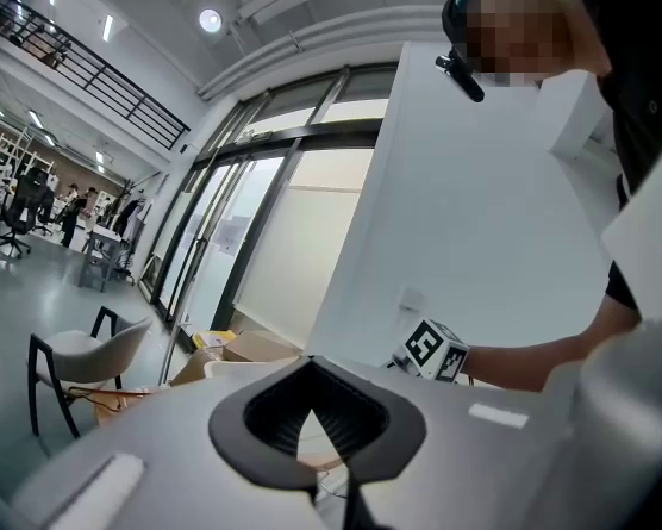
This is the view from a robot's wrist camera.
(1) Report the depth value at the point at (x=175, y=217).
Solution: 2545 millimeters
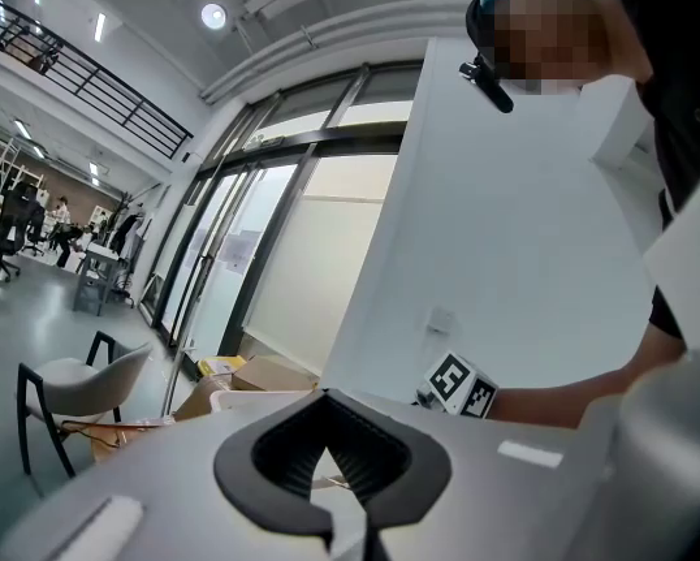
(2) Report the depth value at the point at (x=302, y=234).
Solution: 1538 millimeters
